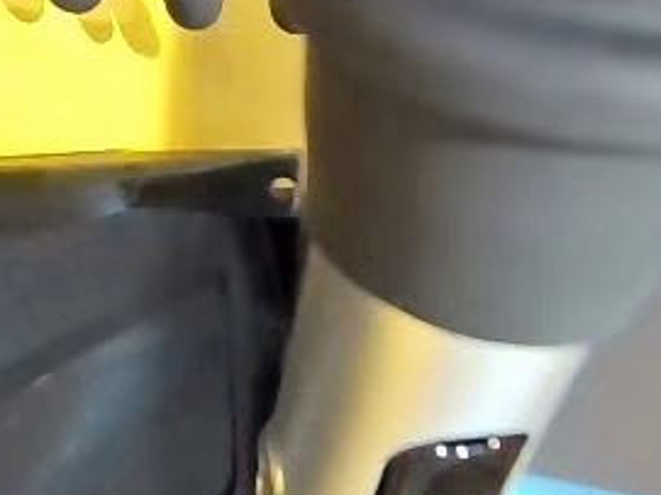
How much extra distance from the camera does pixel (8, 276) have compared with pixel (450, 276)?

About 2.7 inches

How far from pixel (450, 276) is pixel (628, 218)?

About 0.6 inches

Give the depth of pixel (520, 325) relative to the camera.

About 2.7 inches

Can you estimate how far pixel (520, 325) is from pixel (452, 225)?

About 0.5 inches

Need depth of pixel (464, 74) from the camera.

About 2.0 inches

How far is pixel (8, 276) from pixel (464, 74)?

About 4.3 inches

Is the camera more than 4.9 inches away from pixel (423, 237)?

No

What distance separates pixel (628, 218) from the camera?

About 2.4 inches

